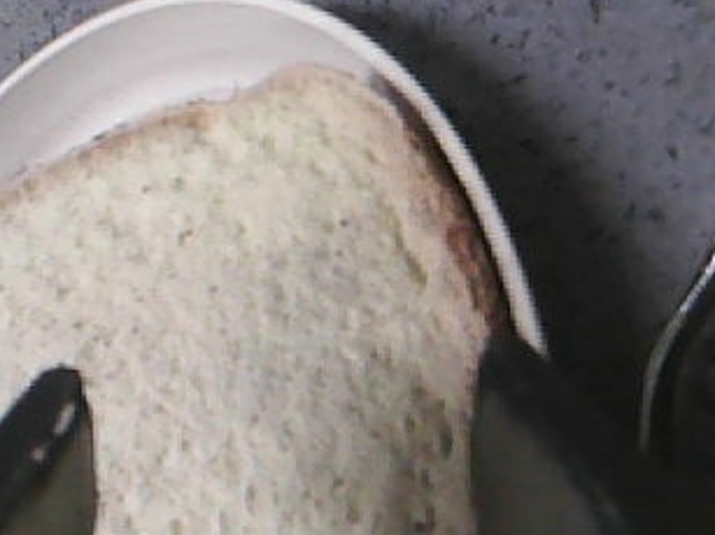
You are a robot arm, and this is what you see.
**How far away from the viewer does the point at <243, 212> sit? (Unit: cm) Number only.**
17.2

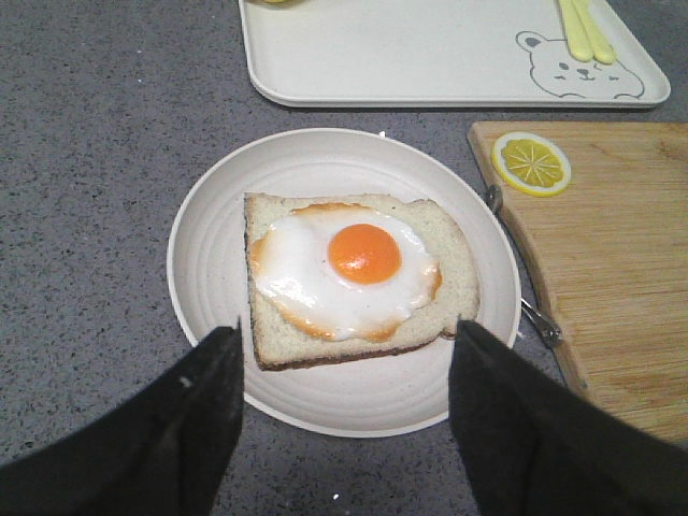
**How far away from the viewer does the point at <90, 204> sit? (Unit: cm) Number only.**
31.7

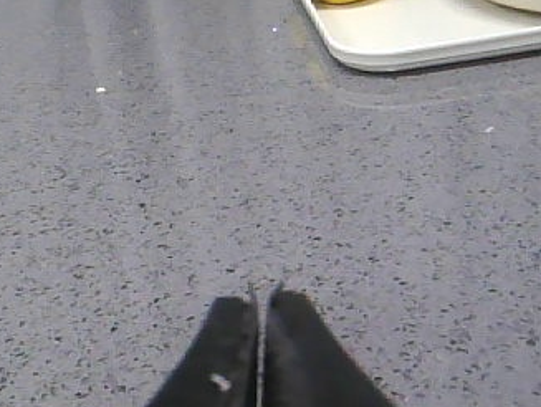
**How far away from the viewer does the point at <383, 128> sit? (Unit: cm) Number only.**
35.7

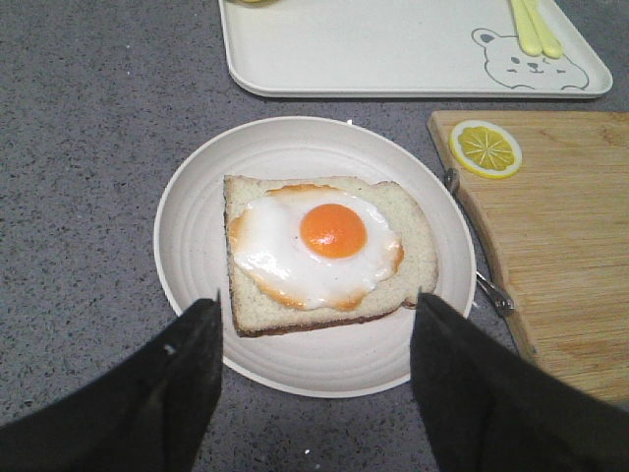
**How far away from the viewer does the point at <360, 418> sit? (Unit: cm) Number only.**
26.6

